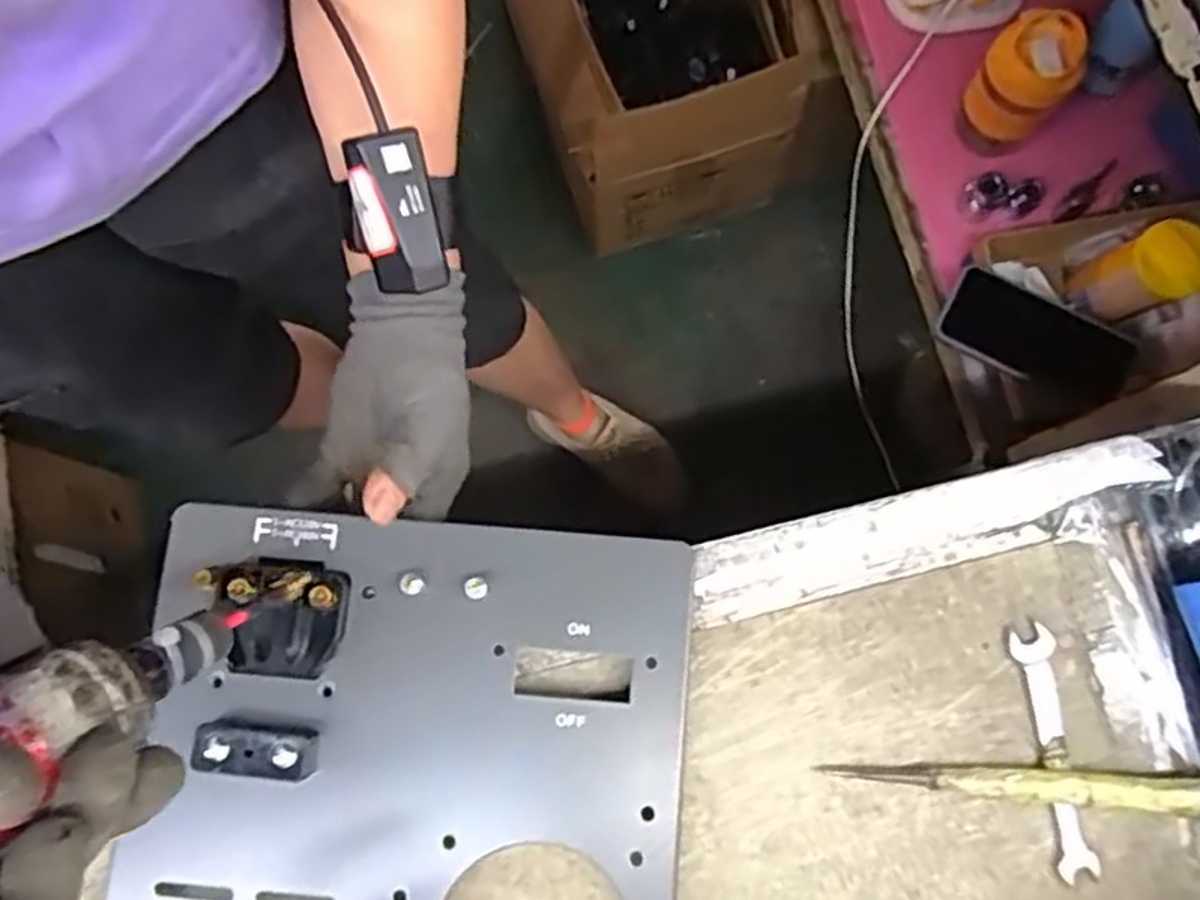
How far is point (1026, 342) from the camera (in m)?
0.775
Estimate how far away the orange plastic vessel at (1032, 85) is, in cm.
83.2
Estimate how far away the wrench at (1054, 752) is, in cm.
41.0
